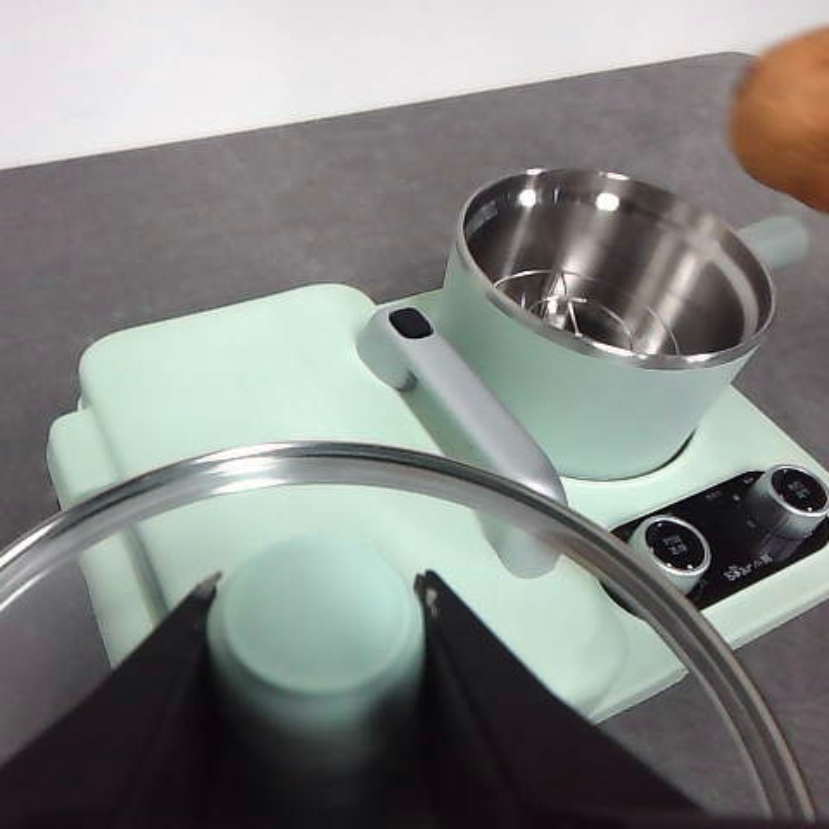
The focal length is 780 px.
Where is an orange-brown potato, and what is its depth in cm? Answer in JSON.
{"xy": [793, 113], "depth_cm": 25.4}
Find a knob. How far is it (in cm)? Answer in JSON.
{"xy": [790, 496], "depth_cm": 38.5}
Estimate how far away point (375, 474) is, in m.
0.186
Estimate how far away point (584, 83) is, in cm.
85.2
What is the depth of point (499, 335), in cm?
37.0
